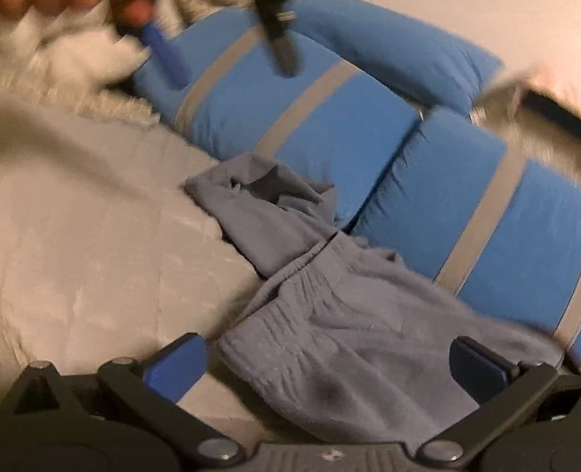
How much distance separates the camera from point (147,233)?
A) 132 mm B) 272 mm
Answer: B
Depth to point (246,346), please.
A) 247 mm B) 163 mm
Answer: B
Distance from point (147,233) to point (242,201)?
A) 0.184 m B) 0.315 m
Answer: A
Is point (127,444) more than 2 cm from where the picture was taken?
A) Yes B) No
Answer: A
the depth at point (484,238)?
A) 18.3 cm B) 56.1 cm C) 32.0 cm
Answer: B
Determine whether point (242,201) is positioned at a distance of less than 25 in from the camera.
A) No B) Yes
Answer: B
